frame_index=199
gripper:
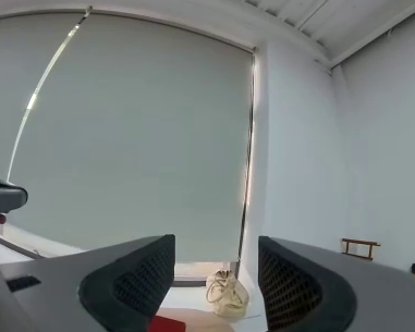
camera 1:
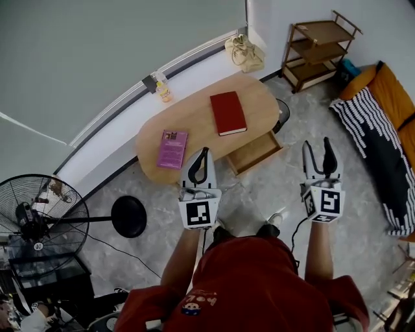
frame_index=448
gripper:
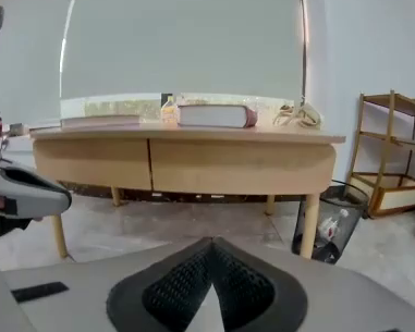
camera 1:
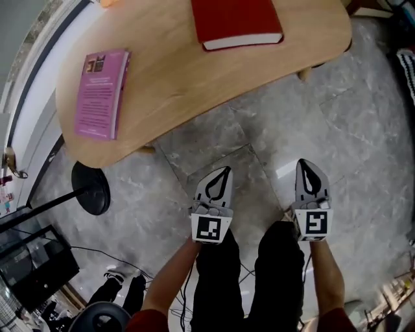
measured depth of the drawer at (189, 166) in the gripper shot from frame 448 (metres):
0.3
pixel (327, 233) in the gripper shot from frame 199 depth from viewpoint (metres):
1.2
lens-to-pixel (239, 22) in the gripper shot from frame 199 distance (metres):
1.2
